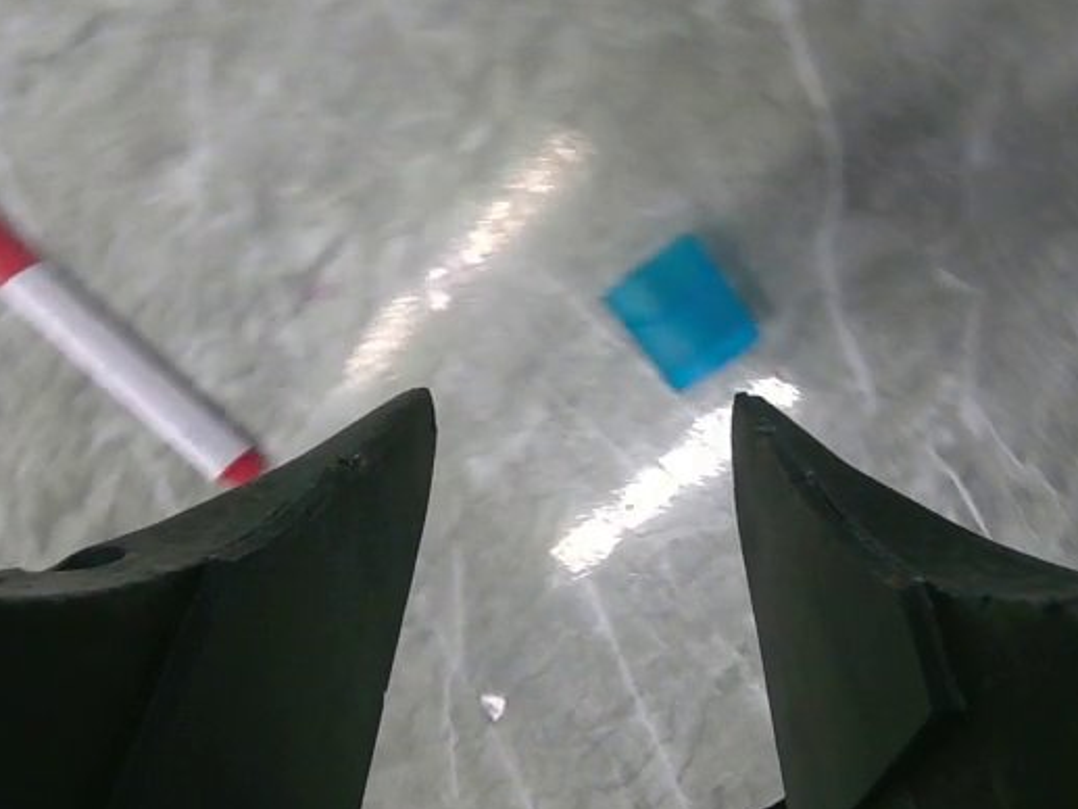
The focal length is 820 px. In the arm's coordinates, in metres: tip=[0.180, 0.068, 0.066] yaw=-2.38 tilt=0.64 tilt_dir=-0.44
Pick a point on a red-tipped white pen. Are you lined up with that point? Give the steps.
Red-tipped white pen: at (57, 309)
Going straight down, the gripper lands at: (642, 337)
Gap right in the image ≈ -0.182 m
Gap up in the image ≈ -0.006 m, ignoring height (the point only appears above the landing spot because of the viewpoint)
Image right, in the arm's axes = (cos(yaw), sin(yaw)) = (cos(-2.38), sin(-2.38)) = (-0.724, -0.690)
Image up, in the arm's axes = (-sin(yaw), cos(yaw)) = (0.690, -0.724)
Move = gap right * image right + gap up * image up = -0.182 * (-0.724, -0.690) + (-0.006) * (0.690, -0.724) = (0.128, 0.130) m
Target = tip + move = (0.180, 0.068) + (0.128, 0.130) = (0.308, 0.198) m
Length of the move = sqrt(0.128^2 + 0.130^2) = 0.182 m
Lined up (within 0.02 m)? 0.182 >= 0.02, so no
